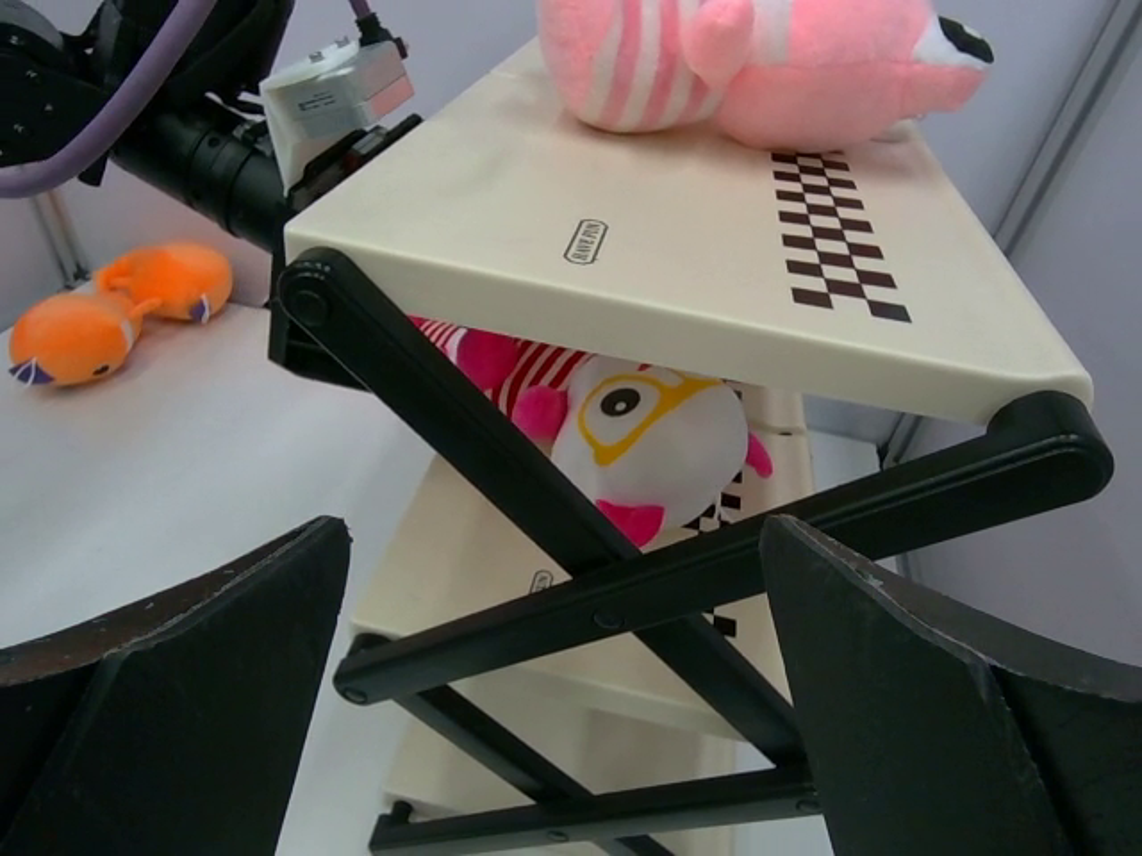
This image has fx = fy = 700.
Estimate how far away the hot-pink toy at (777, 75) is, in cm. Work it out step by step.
True size ≈ 17.8 cm
Endpoints: (552, 75), (985, 75)
Size in the image = 985 - 552 = 433 px
Depth = focal length · true size / size in the image = 700 · 17.8 / 433 = 28.8 cm
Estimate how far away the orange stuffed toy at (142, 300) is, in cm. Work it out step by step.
True size ≈ 27.9 cm
Endpoints: (12, 373), (221, 257)
Size in the image = √((221 - 12)² + (373 - 257)²) = 239 px
Depth = focal length · true size / size in the image = 700 · 27.9 / 239 = 81.7 cm
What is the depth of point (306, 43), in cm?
76.3
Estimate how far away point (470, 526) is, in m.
0.396
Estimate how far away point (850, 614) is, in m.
0.104
